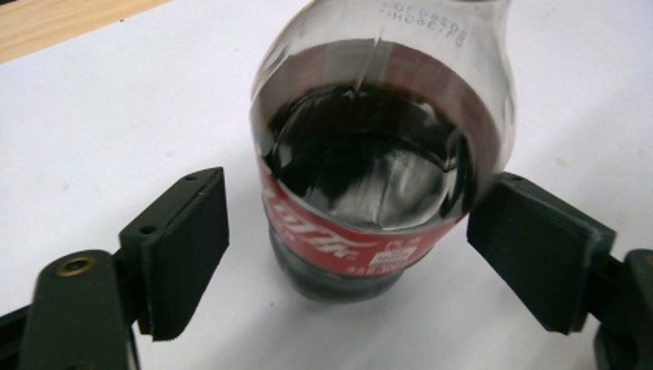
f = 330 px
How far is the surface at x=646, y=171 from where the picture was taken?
21.0 centimetres
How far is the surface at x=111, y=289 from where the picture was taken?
6.0 centimetres
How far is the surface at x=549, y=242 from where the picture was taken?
7.9 centimetres
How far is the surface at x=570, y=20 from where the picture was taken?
28.4 centimetres
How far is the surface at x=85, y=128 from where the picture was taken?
18.3 centimetres
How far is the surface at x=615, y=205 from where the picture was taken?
19.5 centimetres
